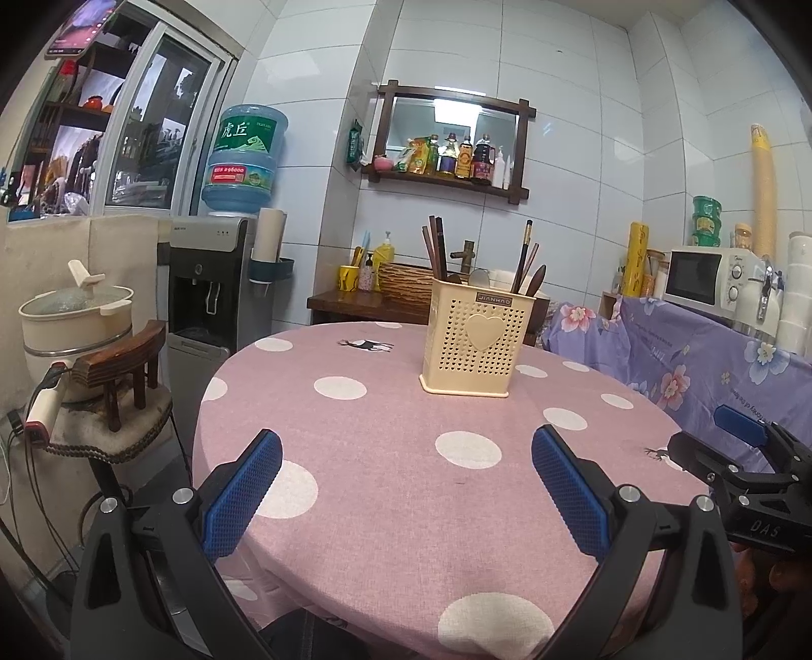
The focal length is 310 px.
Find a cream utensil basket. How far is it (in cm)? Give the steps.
Location: (477, 328)
Edges: (466, 395), (484, 288)
Apparent span = sqrt((484 - 466)**2 + (395 - 288)**2) = 109 px
Real span ~ 15.6 cm
Distance = focal length * real span / apparent span = 310 * 15.6 / 109 = 44.4 cm
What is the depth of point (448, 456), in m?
0.294
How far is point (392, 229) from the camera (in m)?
1.405
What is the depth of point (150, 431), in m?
0.381
